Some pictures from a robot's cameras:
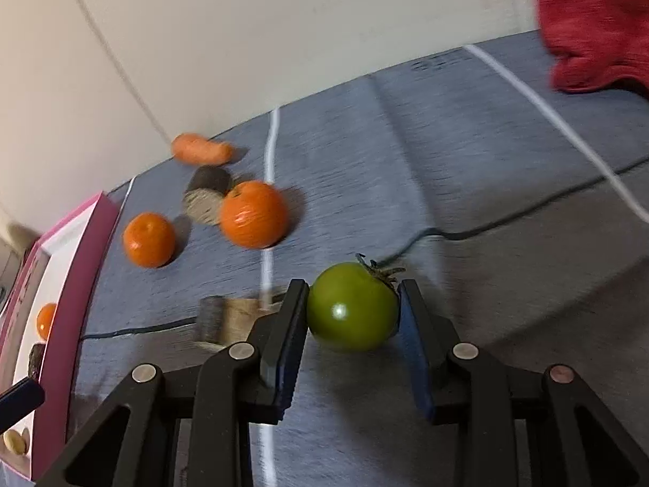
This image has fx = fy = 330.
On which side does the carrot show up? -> left
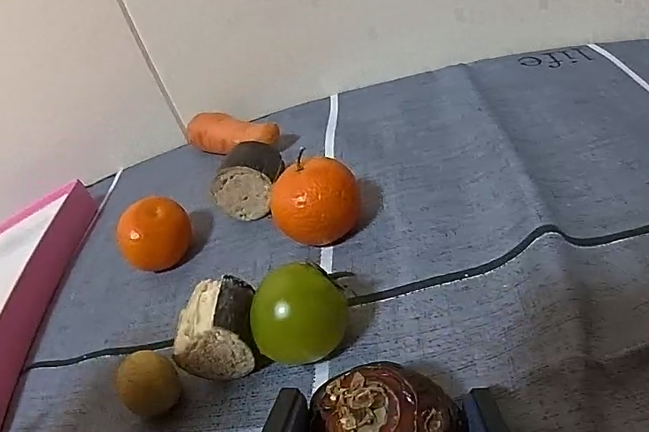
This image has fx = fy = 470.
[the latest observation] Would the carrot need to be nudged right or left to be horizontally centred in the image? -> right
